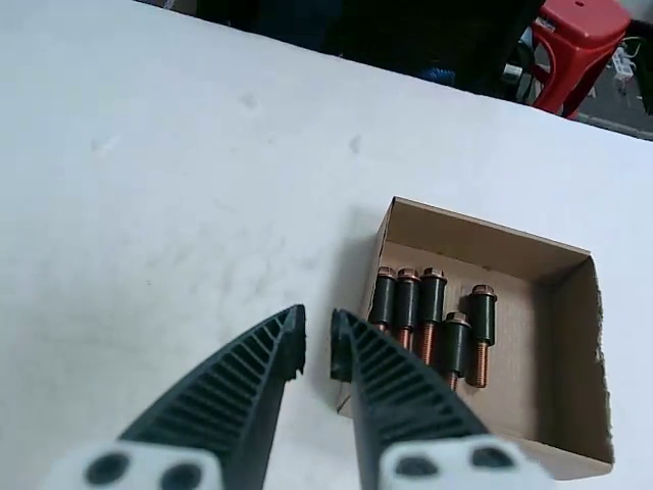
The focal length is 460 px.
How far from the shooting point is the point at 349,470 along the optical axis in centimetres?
28.0

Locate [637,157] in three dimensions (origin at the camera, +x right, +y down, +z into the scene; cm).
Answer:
(30.0, -8.7, 46.0)

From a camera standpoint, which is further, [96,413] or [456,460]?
[96,413]

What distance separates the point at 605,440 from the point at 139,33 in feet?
1.697

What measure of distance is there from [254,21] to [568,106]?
3.303 feet

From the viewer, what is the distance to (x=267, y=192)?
0.374 meters

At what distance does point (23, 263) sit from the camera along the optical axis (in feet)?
1.036

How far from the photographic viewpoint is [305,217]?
1.200ft

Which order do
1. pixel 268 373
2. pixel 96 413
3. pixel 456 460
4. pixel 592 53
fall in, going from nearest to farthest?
pixel 456 460 → pixel 268 373 → pixel 96 413 → pixel 592 53

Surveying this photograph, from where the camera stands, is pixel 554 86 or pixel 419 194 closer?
pixel 419 194

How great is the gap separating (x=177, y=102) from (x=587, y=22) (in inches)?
39.04

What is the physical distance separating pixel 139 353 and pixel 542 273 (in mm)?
296

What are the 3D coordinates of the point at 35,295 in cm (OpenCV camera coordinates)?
(-20.0, 3.3, 30.6)

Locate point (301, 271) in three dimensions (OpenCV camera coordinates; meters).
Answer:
(-0.026, 0.019, 0.341)

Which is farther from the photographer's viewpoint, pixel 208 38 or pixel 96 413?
pixel 208 38

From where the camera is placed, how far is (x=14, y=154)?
0.363m

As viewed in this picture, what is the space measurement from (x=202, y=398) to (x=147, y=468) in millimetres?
22

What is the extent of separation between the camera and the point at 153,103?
1.354 feet

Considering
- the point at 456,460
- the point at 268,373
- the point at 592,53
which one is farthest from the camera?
the point at 592,53

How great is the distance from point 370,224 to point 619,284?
0.208m

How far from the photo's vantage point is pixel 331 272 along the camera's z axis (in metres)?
0.344

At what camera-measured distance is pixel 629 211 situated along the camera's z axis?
41.9 cm

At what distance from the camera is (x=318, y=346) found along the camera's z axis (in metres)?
0.314
